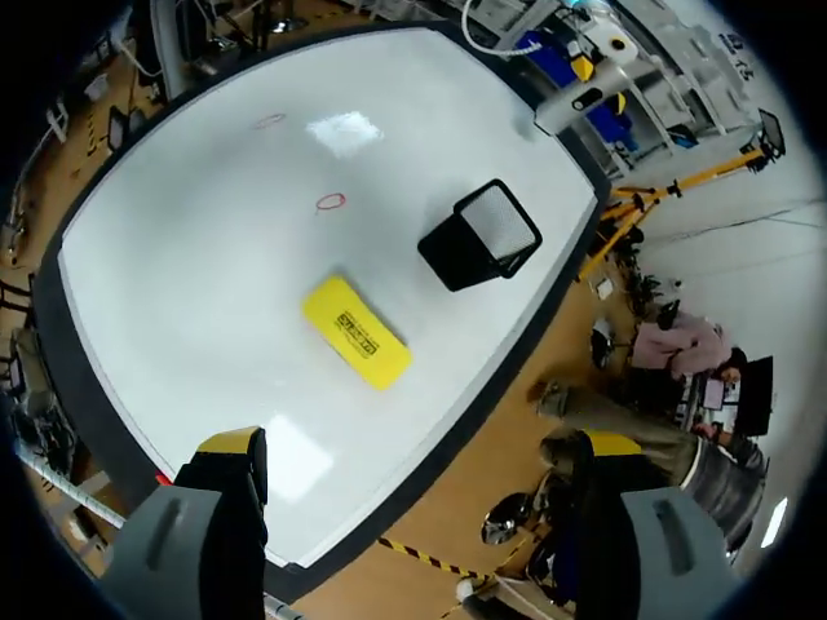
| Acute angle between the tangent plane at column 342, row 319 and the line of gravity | 89° |
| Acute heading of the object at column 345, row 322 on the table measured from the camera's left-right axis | 46° |
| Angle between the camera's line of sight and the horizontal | 68° |
